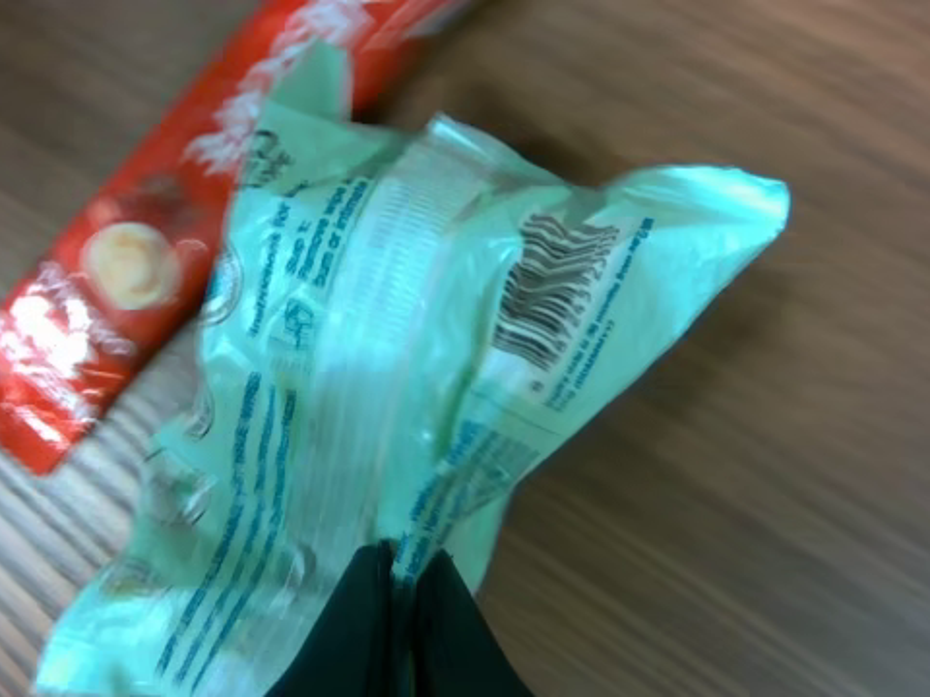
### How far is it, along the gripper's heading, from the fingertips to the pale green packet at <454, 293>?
Roughly 1.6 cm ahead of the tips.

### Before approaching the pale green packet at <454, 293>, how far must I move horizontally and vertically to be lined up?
0.8 cm to the right and 4.0 cm up to line up with the pale green packet at <454, 293>.

